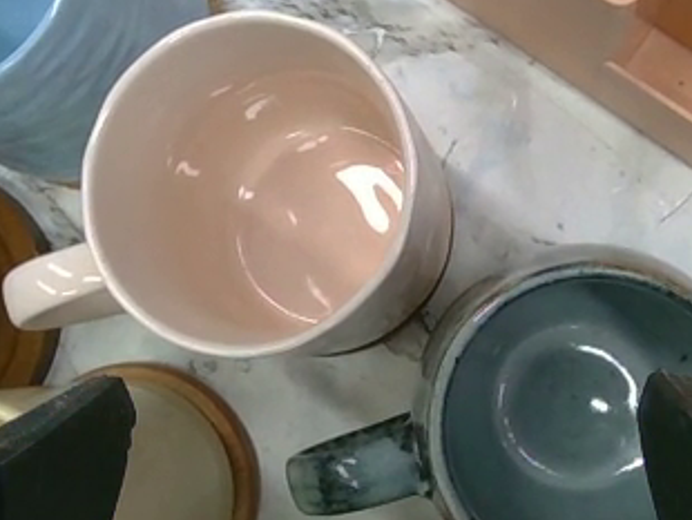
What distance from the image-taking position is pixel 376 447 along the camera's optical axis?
22.4 cm

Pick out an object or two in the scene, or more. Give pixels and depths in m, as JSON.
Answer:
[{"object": "dark grey mug", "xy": [588, 411], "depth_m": 0.282}, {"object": "yellow mug", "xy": [175, 487], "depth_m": 0.262}, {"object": "brown coaster", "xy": [244, 485], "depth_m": 0.310}]

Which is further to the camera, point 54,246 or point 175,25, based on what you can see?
point 54,246

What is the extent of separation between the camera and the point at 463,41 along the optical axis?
0.312 meters

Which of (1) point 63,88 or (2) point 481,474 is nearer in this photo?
(2) point 481,474

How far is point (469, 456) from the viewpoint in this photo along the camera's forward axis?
0.234 meters

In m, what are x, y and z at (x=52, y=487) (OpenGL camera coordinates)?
(-0.039, -0.030, -0.120)

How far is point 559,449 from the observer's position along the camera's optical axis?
0.928 ft

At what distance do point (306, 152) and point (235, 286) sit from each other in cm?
5.3

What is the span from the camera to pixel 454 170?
308 millimetres

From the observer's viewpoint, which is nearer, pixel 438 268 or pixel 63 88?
pixel 63 88

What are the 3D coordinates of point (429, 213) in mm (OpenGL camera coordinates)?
(23, 13, -240)

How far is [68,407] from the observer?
0.129 m

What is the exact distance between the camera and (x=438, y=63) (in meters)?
0.313

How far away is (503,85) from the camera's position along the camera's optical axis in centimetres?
30.7

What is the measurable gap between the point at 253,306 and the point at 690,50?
6.63 inches

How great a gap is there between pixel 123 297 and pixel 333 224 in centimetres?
10.0

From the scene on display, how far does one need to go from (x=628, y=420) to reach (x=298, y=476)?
11.5 centimetres
